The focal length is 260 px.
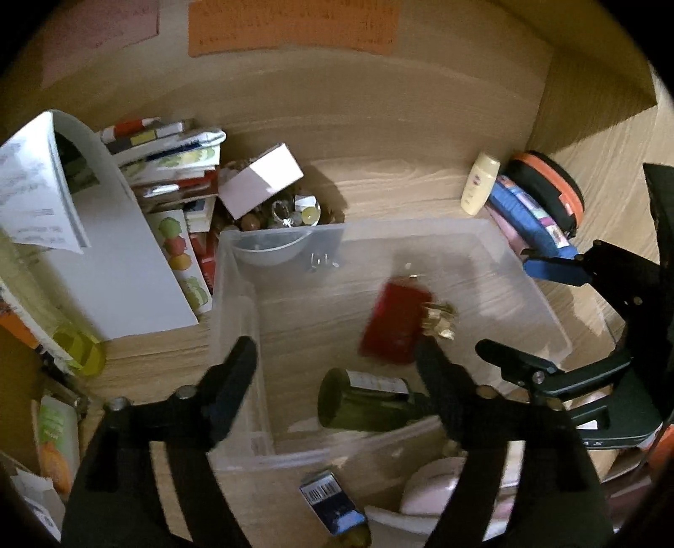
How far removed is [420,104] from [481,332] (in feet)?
0.897

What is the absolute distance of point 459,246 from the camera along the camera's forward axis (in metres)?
0.259

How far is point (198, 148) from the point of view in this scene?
15.4 cm

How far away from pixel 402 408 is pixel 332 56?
30.7 cm

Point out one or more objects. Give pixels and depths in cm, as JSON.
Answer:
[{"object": "green bottle", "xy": [362, 400], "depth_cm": 13.8}]

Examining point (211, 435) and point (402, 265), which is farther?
point (402, 265)

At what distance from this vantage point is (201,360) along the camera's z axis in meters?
0.193

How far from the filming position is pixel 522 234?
12.21 inches

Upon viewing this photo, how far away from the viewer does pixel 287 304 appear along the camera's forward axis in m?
0.238

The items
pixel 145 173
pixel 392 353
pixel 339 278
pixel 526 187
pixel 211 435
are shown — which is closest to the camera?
pixel 211 435

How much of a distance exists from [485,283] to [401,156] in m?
0.195

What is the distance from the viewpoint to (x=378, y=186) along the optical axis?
0.336 metres

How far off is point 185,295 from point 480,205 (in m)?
0.412

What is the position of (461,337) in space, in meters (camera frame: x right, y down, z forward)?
(0.122, 0.063, 0.229)

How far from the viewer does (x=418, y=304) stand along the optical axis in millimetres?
223

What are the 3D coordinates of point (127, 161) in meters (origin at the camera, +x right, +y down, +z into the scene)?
(-0.155, -0.083, 0.132)

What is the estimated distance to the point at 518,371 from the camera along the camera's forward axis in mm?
109

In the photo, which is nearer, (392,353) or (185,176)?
(185,176)
